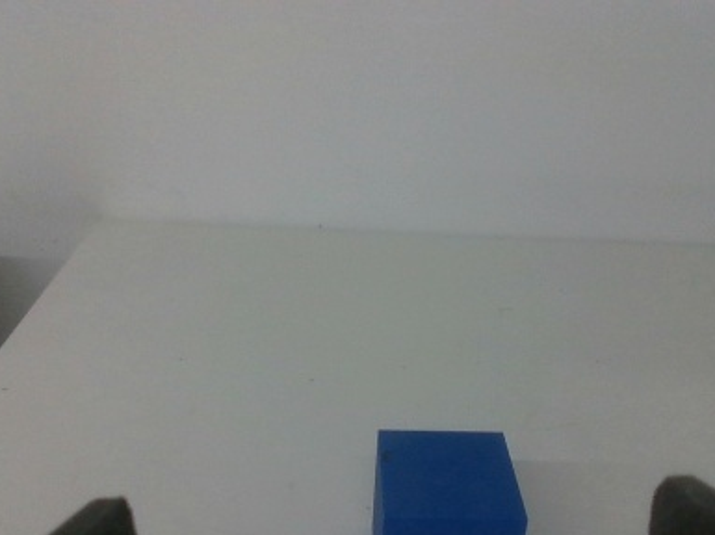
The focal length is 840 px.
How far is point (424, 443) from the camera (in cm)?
32.3
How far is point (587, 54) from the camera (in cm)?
57.5
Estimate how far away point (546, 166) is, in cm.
61.4
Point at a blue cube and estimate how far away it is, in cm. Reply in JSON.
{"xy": [450, 511], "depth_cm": 28.8}
